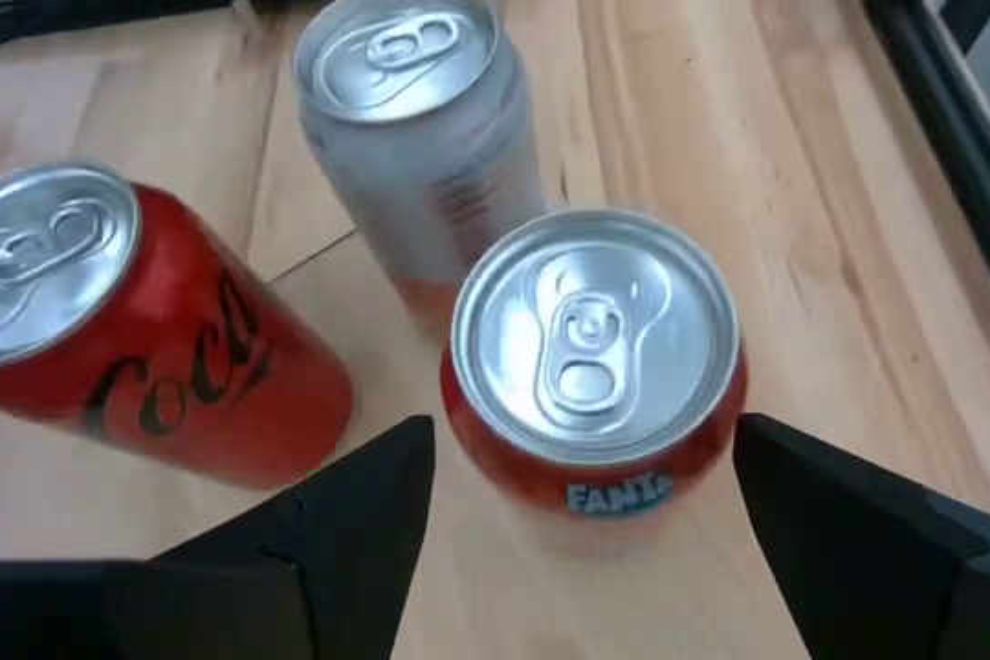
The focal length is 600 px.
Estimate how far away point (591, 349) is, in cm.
10.7
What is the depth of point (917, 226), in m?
0.290
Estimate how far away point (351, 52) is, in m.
0.147
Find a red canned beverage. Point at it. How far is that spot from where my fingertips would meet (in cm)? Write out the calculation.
Where the fingertips would meet: at (598, 434), depth ~ 10.9 cm
Red canned beverage: at (131, 345), depth ~ 13.1 cm
Ahead = object depth - fingertip depth = 13.1 - 10.9 = 2.2 cm
Right of the fingertips ~ -10.1 cm
Down from the fingertips ~ -1.6 cm
Distance = sqrt(ahead**2 + right**2 + down**2) = sqrt(2.2**2 + (-10.1)**2 + (-1.6)**2) = 10.5 cm
